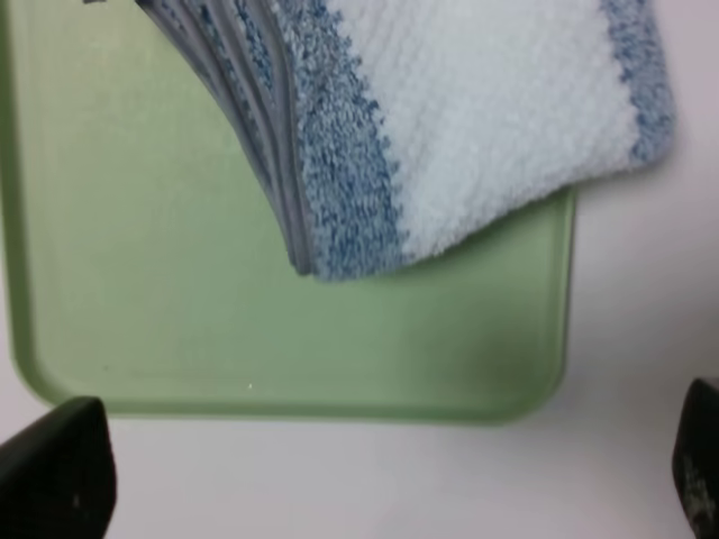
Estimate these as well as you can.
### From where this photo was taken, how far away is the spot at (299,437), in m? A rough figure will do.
0.35 m.

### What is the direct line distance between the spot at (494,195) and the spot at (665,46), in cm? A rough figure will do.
Looks like 13 cm.

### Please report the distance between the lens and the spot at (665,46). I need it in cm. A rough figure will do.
The spot at (665,46) sits about 31 cm away.

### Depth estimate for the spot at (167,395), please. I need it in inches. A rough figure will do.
Approximately 14 in.

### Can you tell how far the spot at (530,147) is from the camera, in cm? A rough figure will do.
24 cm or so.

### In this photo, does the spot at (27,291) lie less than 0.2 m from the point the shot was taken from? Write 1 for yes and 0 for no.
0

